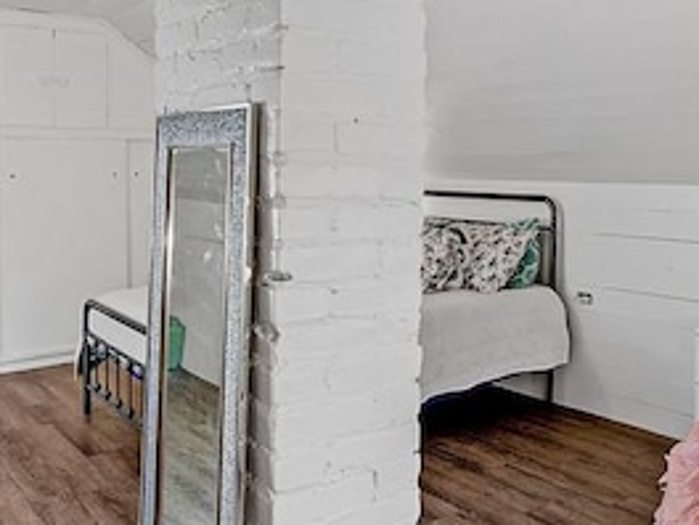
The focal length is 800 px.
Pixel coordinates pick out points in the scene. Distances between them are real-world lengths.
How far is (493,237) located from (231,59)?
2873 millimetres

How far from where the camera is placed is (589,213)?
4.34 m

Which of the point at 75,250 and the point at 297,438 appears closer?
the point at 297,438

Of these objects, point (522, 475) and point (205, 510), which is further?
point (522, 475)

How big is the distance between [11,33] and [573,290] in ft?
12.7

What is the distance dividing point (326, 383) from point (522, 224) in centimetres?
308

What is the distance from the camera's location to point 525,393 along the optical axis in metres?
4.71

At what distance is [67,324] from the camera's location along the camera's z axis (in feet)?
18.8

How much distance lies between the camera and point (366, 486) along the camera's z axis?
183cm

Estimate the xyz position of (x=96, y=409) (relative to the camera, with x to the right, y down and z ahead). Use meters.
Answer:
(-1.37, 0.79, 4.72)

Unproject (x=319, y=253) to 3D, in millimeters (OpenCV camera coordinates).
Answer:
(-57, -24, 1720)

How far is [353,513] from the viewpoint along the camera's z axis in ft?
5.96

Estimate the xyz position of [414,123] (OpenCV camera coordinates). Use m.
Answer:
(0.16, -0.32, 1.83)

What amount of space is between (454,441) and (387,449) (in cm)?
225

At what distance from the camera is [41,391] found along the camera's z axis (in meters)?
5.12

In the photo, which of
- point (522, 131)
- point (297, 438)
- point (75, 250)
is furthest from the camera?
point (75, 250)

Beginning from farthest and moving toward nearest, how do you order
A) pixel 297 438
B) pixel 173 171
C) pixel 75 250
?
pixel 75 250 > pixel 173 171 > pixel 297 438

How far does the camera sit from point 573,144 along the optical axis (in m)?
4.00

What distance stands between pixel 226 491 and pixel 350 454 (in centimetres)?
27

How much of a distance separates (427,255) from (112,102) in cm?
264

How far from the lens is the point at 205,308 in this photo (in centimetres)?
192

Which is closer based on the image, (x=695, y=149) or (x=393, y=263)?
(x=393, y=263)

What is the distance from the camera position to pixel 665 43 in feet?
9.60
